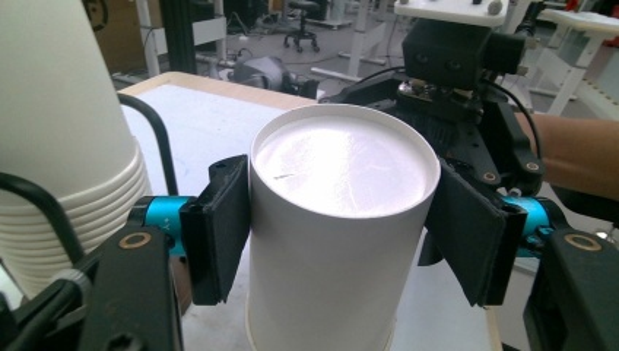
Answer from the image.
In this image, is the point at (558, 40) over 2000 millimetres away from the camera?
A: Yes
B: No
A
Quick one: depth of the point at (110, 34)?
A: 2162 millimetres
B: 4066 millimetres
A
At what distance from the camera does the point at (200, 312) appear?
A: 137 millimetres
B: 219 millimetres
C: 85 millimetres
B
